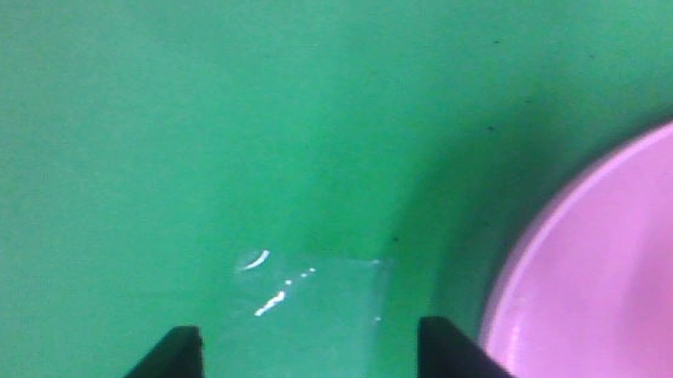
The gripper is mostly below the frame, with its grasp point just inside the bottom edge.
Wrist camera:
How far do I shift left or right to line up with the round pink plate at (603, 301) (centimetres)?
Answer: Right 11.1cm
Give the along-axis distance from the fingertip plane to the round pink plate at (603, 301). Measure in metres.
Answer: 0.089m
